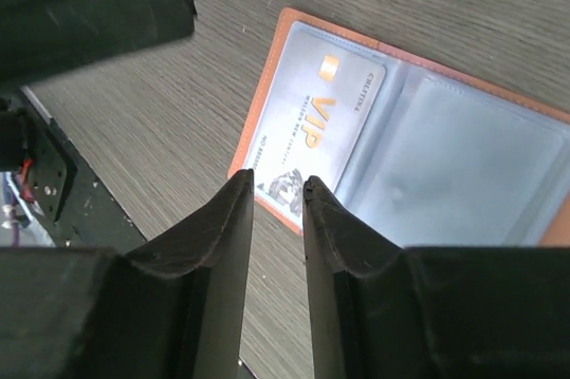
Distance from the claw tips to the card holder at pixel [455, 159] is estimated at 0.071 m.
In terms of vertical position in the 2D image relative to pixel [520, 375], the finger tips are further up.
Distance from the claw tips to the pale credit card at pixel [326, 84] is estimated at 0.068 m.
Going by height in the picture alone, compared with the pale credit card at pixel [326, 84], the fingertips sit lower.
